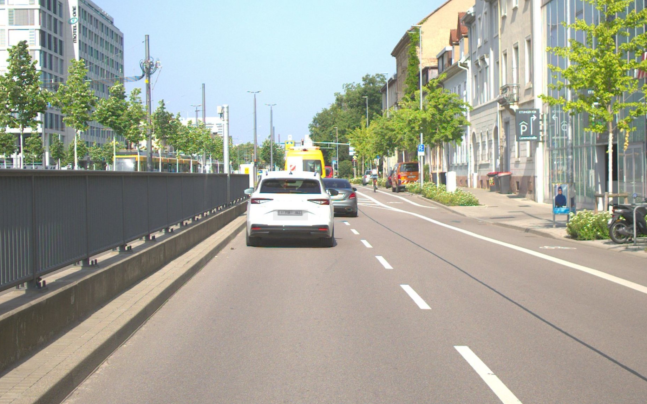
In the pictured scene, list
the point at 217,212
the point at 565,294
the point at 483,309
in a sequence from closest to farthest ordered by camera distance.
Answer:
the point at 483,309, the point at 565,294, the point at 217,212

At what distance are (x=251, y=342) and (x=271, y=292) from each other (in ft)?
14.7

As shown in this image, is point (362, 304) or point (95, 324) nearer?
point (95, 324)

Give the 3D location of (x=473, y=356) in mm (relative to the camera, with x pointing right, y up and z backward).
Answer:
(1261, -1289, -10136)

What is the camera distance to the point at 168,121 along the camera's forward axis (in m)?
79.4

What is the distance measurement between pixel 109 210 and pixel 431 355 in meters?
4.75

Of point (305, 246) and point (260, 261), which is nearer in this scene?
point (260, 261)

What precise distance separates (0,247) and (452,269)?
1168 centimetres

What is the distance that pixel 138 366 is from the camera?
942 cm

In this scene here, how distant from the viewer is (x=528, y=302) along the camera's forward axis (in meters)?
14.5

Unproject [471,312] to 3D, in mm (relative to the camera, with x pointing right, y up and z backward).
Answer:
(1623, -1209, -13216)

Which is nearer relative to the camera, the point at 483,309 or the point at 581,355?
the point at 581,355

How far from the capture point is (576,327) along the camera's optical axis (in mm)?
12115

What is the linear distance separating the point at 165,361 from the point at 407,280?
26.1 feet

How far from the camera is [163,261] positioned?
16428 mm

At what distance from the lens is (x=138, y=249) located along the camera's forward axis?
50.4ft

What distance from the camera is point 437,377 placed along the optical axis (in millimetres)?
8948

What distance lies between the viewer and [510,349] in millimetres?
10598

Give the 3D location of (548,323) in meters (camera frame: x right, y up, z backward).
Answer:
(2.33, -1.25, -12.43)

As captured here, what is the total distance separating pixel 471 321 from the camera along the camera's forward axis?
12445 mm

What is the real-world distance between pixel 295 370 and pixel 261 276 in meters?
8.35

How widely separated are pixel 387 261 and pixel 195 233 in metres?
3.34

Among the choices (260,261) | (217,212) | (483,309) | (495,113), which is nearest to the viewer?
(483,309)
